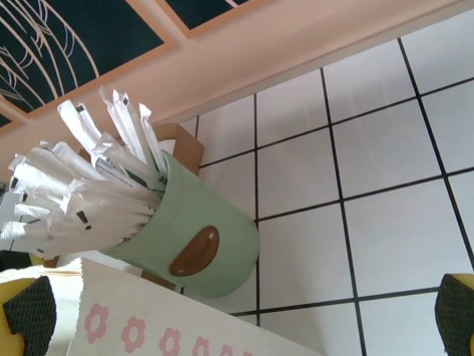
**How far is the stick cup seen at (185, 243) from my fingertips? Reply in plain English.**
The gap between the jaw tips and the stick cup seen at (185, 243) is about 26.5 centimeters.

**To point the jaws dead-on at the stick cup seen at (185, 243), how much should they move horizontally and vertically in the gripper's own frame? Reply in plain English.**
The in-plane displacement from the gripper axis to the stick cup seen at (185, 243) amounts to 4.6 centimeters left and 15.6 centimeters down.

